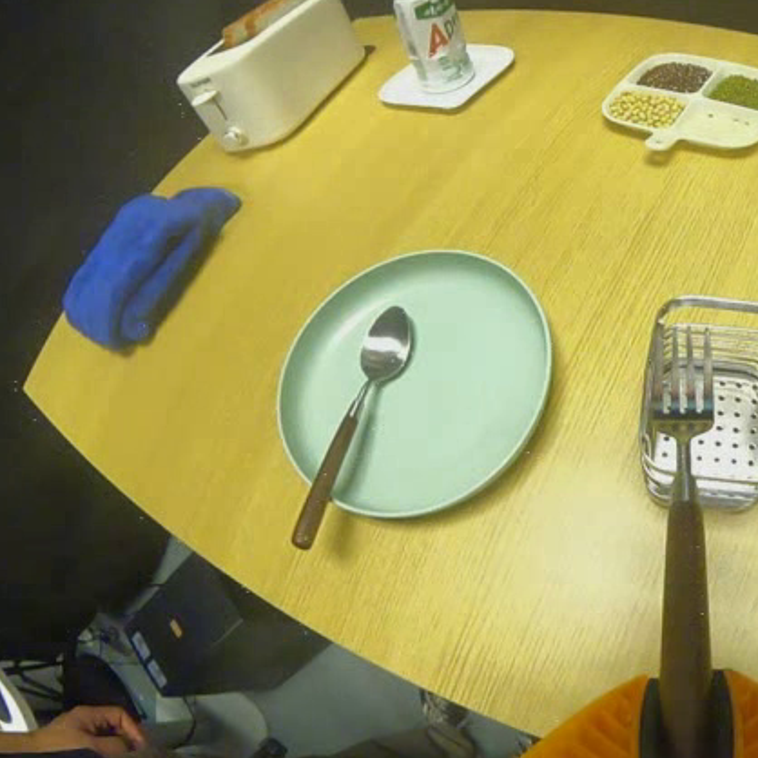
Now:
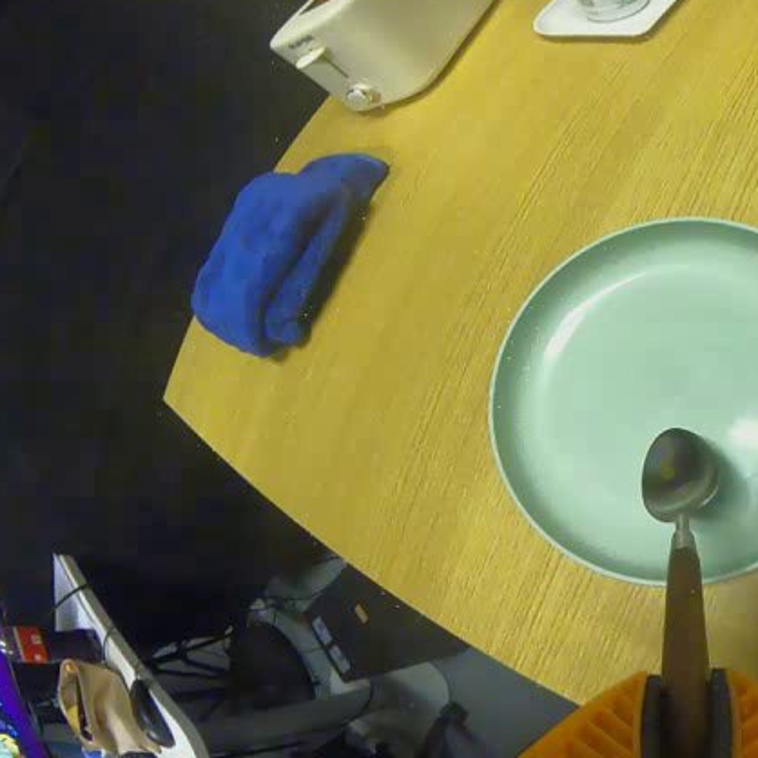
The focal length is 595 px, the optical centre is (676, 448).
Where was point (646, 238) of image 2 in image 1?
[410, 264]
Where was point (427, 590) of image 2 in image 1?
[218, 541]
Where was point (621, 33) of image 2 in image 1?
[441, 105]
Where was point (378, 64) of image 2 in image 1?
[253, 111]
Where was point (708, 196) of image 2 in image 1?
[466, 238]
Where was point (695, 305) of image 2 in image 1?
[438, 317]
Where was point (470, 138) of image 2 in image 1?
[307, 183]
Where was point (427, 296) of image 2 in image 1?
[250, 307]
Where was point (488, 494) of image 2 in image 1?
[272, 461]
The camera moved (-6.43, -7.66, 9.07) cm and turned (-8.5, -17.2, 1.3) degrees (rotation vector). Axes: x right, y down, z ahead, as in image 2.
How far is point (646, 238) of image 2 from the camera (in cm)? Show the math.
In image 1: (410, 264)
Lens distortion: too large to triangulate
Estimated depth ≈ 32.3 cm
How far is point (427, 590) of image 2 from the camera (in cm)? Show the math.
In image 1: (218, 541)
Lens distortion: too large to triangulate
Estimated depth ≈ 36.2 cm
